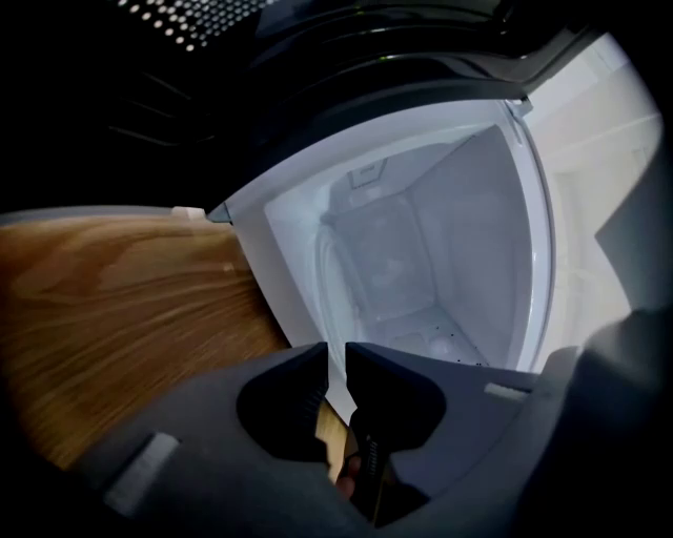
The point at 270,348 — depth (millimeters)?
The point at 270,348 sits about 121 millimeters away.
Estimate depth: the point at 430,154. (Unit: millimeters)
The point at 430,154 sits about 134 millimeters away.
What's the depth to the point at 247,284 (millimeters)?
Roughly 123 millimeters from the viewpoint.
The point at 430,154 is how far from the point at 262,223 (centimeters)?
approx 17.9 centimeters
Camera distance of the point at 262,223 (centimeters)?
Somewhere near 10.0 centimeters.
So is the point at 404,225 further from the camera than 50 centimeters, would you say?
No
